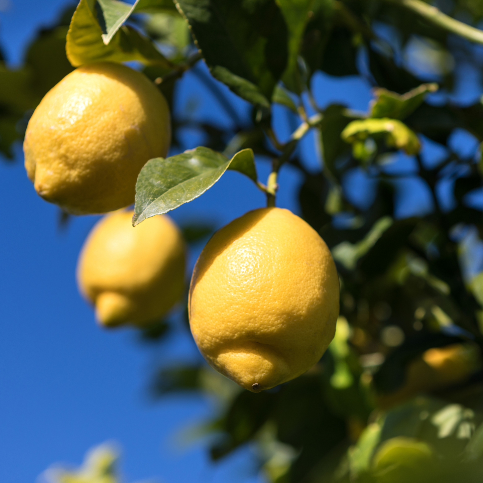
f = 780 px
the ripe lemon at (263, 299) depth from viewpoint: 0.33 m
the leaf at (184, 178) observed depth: 0.34 m
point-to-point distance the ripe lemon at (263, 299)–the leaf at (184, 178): 0.06 m
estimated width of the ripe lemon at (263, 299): 0.06 m
